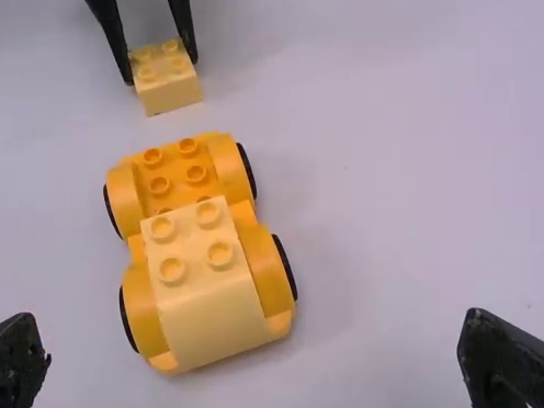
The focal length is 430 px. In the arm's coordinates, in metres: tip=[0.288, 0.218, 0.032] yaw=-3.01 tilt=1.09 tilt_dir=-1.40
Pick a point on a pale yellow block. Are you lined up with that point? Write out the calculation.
Pale yellow block: at (208, 289)
Going straight down, the gripper lands at: (267, 394)
Error right in the image: about -0.016 m
Error up in the image: about 0.024 m
Image right, in the arm's axes = (cos(yaw), sin(yaw)) = (cos(-3.01), sin(-3.01)) = (-0.991, -0.131)
Image up, in the arm's axes = (-sin(yaw), cos(yaw)) = (0.131, -0.991)
Move = error right * image right + error up * image up = -0.016 * (-0.991, -0.131) + 0.024 * (0.131, -0.991) = (0.019, -0.022) m
New position = tip + move = (0.288, 0.218) + (0.019, -0.022) = (0.307, 0.196) m
Length of the move = sqrt(0.019^2 + (-0.022)^2) = 0.029 m
Lined up (within 0.02 m)? 0.029 >= 0.02, so no
